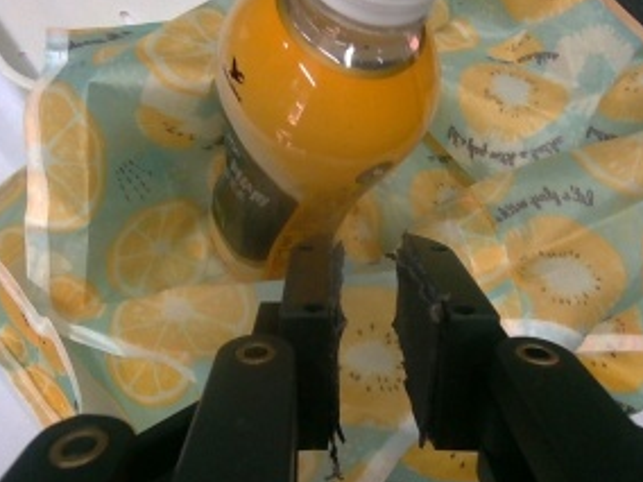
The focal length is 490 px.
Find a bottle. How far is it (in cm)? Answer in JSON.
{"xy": [327, 109], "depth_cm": 11.6}
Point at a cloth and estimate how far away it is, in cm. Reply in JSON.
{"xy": [567, 155], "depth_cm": 18.9}
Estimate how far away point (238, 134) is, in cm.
13.3
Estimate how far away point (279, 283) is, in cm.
16.5
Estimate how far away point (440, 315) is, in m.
0.079
